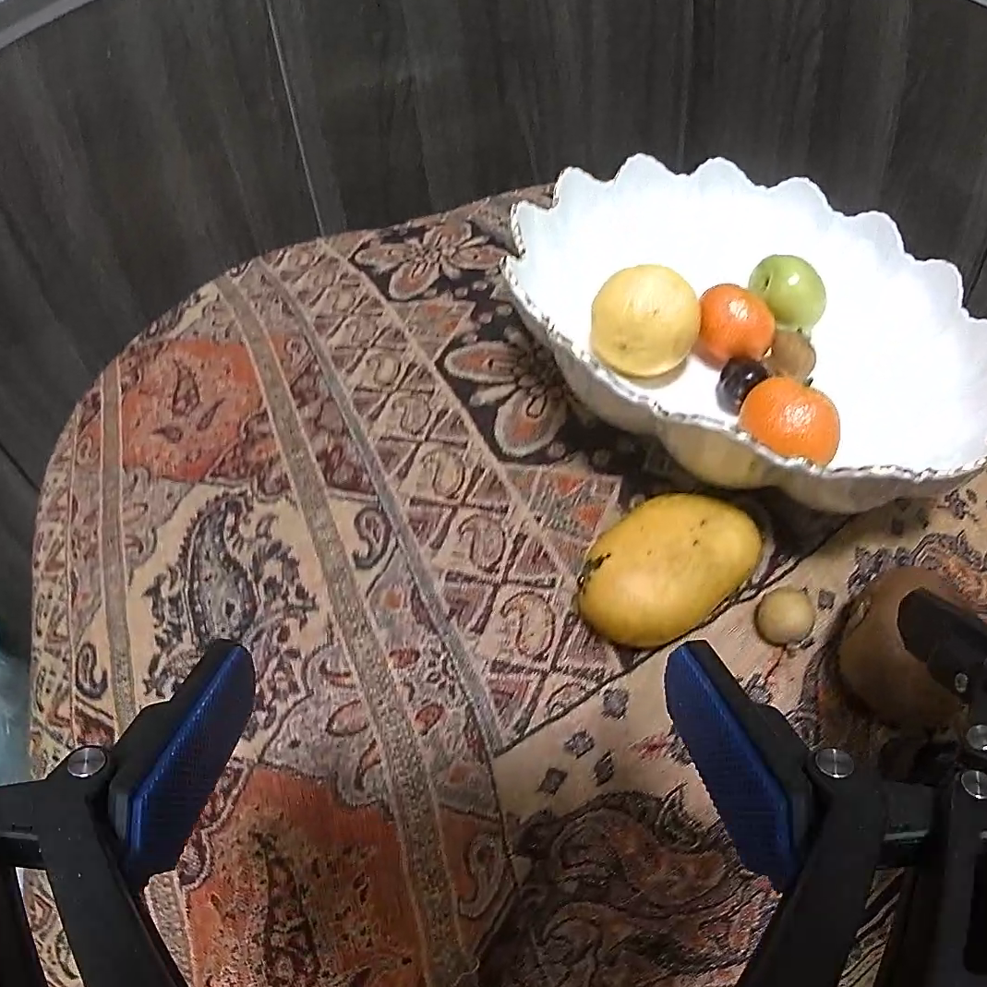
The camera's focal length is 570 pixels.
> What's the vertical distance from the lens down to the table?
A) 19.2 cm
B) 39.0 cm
A) 19.2 cm
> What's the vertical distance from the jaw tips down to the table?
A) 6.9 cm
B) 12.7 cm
A) 6.9 cm
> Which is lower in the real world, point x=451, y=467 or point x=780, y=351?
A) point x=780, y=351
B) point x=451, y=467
B) point x=451, y=467
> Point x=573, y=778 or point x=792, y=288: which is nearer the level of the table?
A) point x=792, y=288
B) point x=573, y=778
B) point x=573, y=778
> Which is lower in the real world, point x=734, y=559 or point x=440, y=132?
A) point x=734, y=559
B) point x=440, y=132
A) point x=734, y=559
